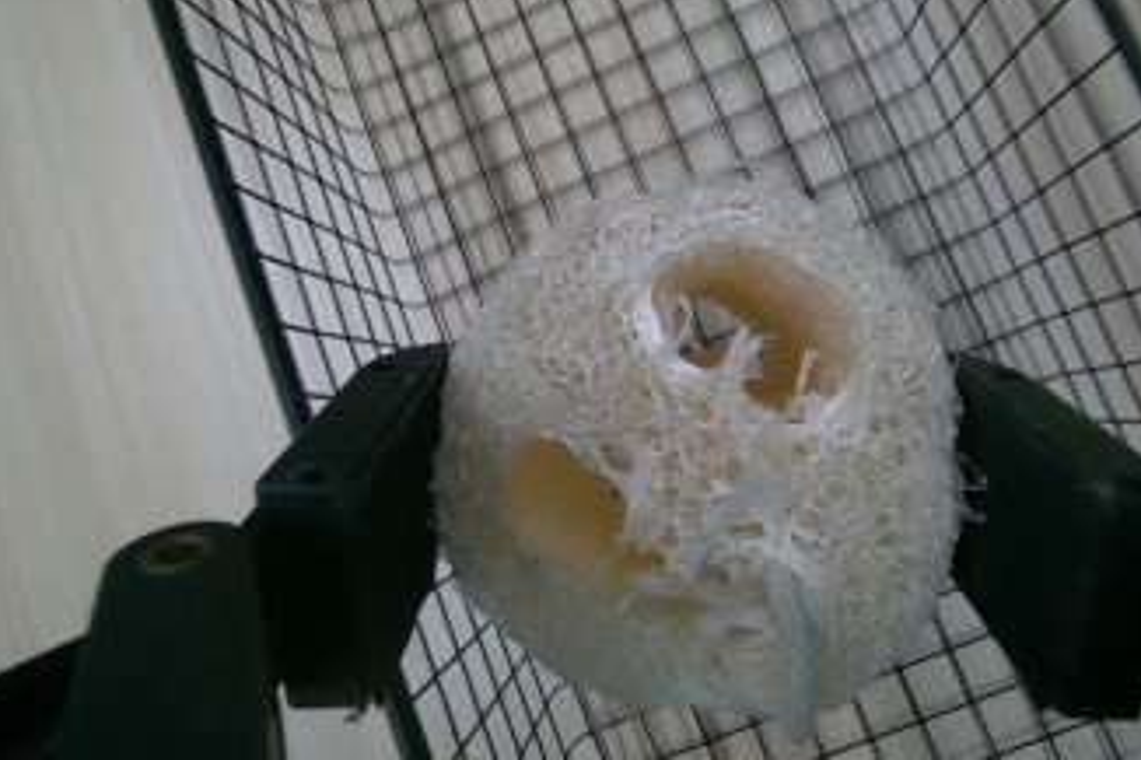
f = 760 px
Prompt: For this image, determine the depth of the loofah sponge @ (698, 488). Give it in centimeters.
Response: 7.1 cm.

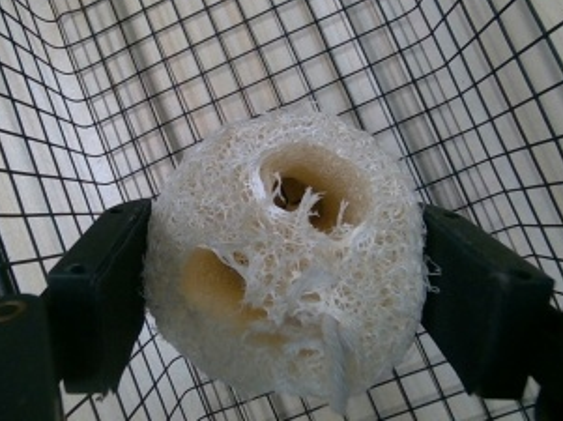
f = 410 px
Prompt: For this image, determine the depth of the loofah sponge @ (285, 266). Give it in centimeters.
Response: 7.0 cm.

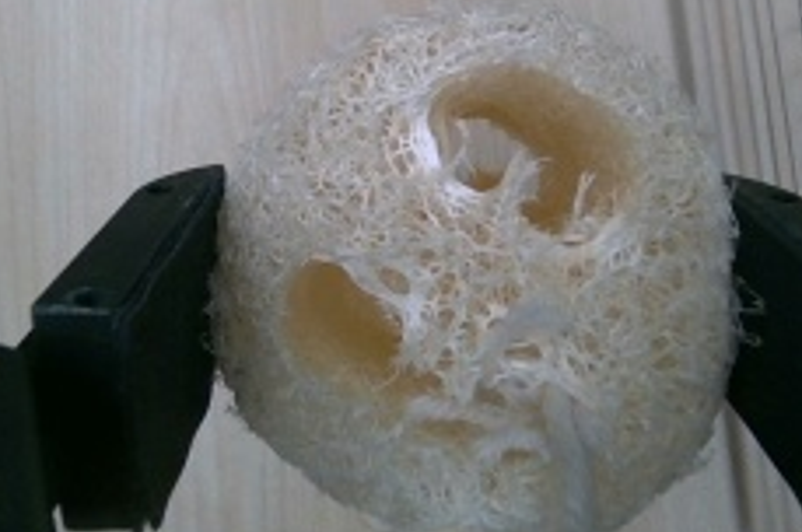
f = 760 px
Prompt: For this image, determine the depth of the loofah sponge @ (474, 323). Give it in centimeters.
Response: 6.9 cm.

